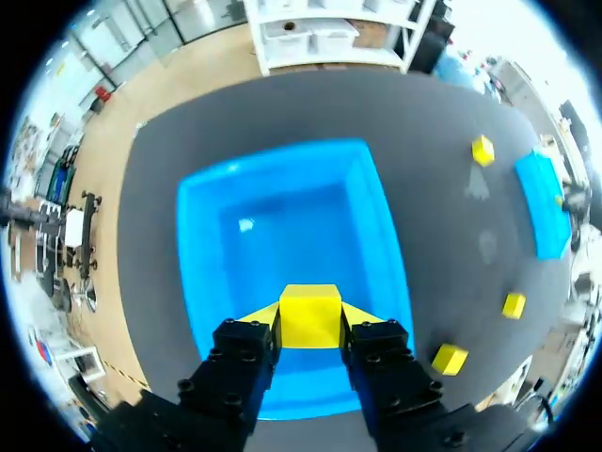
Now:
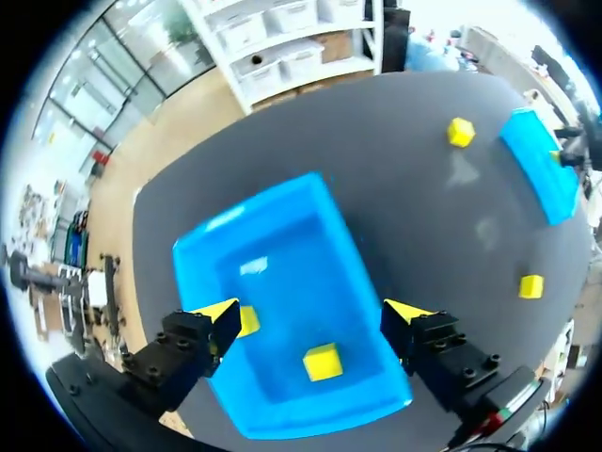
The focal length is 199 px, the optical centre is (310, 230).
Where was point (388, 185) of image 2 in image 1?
[410, 177]
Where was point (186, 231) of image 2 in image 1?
[189, 172]
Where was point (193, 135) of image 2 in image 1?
[203, 85]
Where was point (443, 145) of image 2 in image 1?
[464, 157]
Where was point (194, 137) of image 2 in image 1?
[203, 87]
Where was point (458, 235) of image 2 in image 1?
[460, 241]
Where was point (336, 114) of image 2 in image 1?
[372, 96]
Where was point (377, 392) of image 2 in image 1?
hidden
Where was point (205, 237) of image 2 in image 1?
[220, 179]
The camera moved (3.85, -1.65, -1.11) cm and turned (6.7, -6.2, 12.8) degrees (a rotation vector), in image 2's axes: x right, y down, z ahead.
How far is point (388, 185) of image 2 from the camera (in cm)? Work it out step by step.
Match in image 1: (410, 177)
Lens distortion: too large to triangulate
Depth ≈ 23.1 cm
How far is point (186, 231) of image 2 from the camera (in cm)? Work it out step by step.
Match in image 1: (189, 172)
Lens distortion: too large to triangulate
Depth ≈ 26.3 cm
